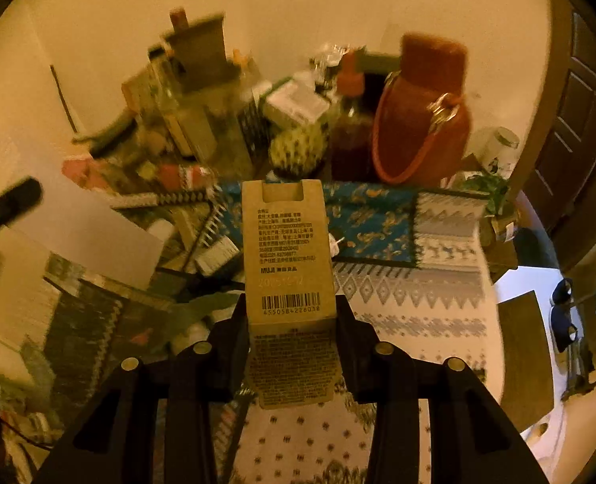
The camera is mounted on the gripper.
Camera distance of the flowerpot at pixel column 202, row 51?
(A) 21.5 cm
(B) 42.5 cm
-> A
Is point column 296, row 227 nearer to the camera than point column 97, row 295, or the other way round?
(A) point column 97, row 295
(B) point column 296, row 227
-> B
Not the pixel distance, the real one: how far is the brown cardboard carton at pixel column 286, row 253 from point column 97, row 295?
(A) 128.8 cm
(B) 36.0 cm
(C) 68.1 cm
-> B
